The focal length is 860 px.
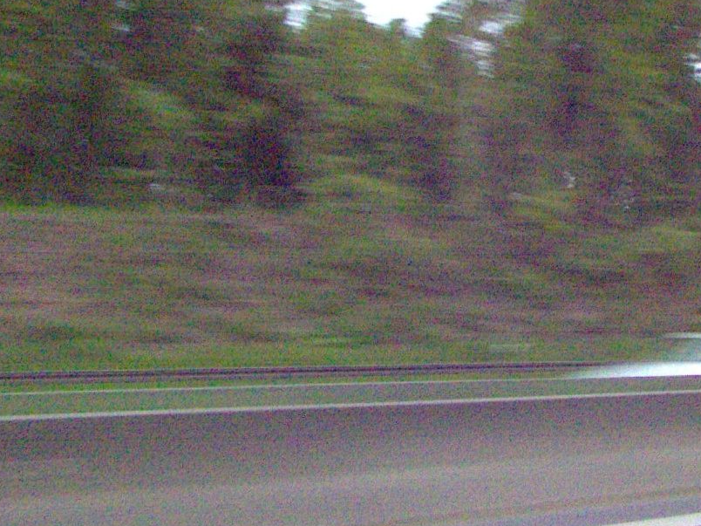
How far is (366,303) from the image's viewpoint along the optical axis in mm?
33592

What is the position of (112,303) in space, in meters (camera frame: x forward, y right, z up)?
(30.15, -7.58, -1.33)

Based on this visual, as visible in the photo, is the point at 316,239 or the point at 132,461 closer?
the point at 132,461

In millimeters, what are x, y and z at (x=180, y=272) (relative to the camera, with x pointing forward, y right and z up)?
(31284, -5661, -374)

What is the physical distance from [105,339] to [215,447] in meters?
23.1

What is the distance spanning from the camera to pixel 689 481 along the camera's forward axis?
21.5 ft

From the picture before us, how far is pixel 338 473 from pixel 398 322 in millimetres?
26337

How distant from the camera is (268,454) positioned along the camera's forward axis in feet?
18.5

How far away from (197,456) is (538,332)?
2888 cm

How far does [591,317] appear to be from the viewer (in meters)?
35.5

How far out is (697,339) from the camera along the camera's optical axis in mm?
34935

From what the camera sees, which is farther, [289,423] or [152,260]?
[152,260]

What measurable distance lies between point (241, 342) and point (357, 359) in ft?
12.5

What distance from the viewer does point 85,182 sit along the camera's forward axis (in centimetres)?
6242

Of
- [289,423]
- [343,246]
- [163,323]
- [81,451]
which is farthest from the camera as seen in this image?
[343,246]

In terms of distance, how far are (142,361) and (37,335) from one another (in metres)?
3.17

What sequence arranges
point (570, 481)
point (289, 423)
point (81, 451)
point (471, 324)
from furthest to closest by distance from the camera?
point (471, 324), point (570, 481), point (289, 423), point (81, 451)

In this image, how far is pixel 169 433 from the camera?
18.0ft

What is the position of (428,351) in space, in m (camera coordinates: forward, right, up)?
(30.84, 2.83, -3.04)

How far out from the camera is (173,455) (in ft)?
17.9

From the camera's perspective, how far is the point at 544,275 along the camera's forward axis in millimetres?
38756

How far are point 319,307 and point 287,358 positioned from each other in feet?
13.3

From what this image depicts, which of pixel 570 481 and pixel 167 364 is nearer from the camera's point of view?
pixel 570 481
